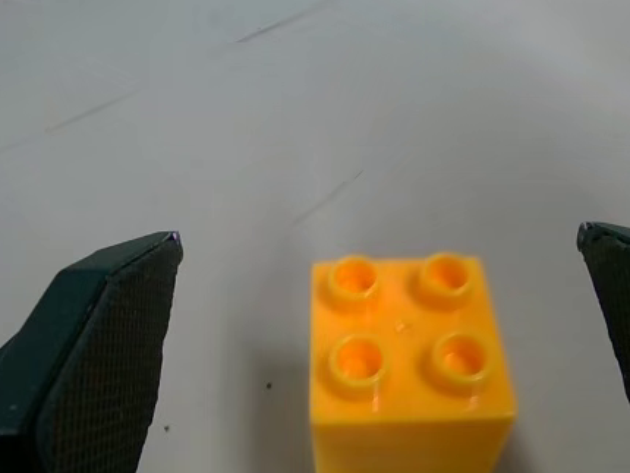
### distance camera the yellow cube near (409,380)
3.8 inches.

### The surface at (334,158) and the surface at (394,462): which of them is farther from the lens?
The surface at (334,158).

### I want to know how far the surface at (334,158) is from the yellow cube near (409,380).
4.2 inches.

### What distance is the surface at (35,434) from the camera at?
2.2 inches.

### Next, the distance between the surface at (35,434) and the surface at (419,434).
2.3 inches.

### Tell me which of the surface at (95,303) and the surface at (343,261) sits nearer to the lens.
The surface at (95,303).

